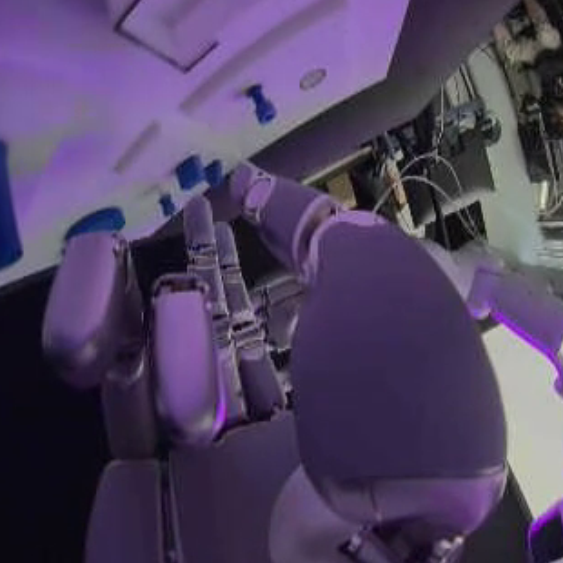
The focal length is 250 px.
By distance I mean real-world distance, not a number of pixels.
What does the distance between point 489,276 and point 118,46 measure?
0.582 metres

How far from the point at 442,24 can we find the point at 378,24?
89 mm

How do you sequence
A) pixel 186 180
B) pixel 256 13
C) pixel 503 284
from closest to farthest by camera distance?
pixel 256 13 < pixel 186 180 < pixel 503 284

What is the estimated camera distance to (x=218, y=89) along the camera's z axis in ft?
0.427

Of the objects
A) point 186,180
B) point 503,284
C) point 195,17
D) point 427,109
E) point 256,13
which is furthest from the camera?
point 427,109

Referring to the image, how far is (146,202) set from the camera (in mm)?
235

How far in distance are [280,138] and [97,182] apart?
0.693 ft

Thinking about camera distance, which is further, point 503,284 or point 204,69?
point 503,284

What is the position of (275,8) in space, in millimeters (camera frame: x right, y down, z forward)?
(-5, -104, 89)

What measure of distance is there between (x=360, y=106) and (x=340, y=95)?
0.086 m

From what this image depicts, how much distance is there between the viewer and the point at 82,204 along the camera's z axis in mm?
159

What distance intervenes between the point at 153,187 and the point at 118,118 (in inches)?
4.32

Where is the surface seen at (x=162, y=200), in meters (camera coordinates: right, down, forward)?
(-0.117, -0.063, 0.220)

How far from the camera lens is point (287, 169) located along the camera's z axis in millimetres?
446

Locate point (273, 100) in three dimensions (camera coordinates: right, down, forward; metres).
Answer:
(-0.008, -0.116, 0.176)

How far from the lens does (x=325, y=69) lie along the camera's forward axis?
16.5cm

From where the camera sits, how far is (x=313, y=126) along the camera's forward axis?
29.7 cm

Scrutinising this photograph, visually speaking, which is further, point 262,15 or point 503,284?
point 503,284

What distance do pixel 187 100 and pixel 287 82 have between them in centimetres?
7.5

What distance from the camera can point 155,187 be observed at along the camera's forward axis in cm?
21.5

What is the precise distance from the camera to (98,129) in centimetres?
10.6

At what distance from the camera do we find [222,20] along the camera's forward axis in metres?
0.071

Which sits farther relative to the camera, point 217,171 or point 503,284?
point 503,284
